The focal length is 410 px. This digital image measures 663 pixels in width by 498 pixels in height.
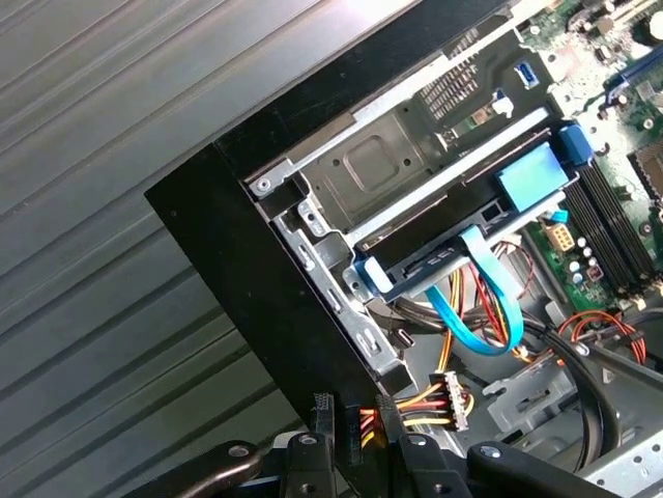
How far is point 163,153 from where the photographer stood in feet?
1.089

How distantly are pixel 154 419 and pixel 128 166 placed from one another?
21.6 cm

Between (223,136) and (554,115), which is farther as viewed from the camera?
(554,115)

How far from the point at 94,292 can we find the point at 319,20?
11.39 inches

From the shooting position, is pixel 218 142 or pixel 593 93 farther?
pixel 593 93

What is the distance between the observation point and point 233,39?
32.5 centimetres

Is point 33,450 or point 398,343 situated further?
point 33,450

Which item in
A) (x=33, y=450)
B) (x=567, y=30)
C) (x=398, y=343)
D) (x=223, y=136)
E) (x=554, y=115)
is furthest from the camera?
(x=33, y=450)

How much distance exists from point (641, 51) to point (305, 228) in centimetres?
31.7

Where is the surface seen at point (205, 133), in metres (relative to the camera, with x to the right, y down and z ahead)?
(-0.102, -0.098, 0.331)

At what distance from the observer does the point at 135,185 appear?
1.096 ft

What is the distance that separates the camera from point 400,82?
0.539 feet

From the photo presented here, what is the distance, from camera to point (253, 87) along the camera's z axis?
0.328 meters

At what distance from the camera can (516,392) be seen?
29.1cm

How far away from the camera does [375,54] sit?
0.157 metres

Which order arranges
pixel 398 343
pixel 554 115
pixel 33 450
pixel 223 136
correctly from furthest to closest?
1. pixel 33 450
2. pixel 398 343
3. pixel 554 115
4. pixel 223 136

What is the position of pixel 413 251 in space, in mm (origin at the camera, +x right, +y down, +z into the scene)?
(37, -1, 186)

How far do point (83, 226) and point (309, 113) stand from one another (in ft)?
0.875

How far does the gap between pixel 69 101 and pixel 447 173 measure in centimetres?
31.2

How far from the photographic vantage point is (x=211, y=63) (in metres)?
0.326

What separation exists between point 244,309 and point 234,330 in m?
0.191

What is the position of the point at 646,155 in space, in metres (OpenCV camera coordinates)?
(0.248, -0.078, 0.318)

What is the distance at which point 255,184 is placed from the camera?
16.8 centimetres
